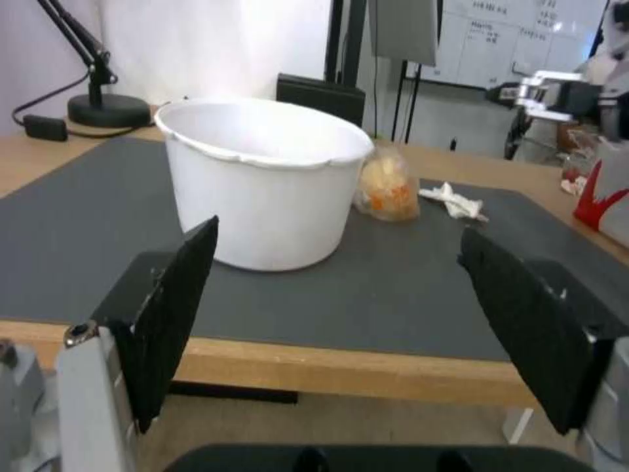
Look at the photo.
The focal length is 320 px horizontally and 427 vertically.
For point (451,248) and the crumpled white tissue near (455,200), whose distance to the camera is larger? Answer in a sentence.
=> The crumpled white tissue near (455,200) is the farther one.
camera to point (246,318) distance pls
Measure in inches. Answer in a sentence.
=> It's about 10.2 inches away.
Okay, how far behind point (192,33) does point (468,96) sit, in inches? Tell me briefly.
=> Roughly 90.8 inches farther from the camera.
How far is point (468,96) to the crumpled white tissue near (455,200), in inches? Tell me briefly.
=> Around 119.9 inches.
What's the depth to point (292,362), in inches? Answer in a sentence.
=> It's roughly 9.4 inches from the lens.
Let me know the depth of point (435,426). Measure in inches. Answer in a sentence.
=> Point (435,426) sits about 46.6 inches away.
